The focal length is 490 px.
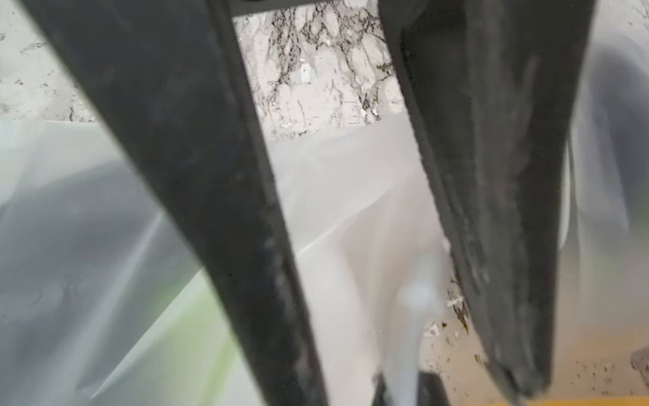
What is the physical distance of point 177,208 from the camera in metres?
0.057

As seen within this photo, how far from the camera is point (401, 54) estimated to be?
89 millimetres

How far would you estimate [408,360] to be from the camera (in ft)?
0.316

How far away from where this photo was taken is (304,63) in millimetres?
342

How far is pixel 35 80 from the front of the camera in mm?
328

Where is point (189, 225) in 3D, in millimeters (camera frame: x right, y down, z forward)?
(-15, 2, 59)

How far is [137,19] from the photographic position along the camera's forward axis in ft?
0.153

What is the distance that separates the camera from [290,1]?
86 millimetres

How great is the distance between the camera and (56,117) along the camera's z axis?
32.2cm

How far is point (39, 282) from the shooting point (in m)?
0.290
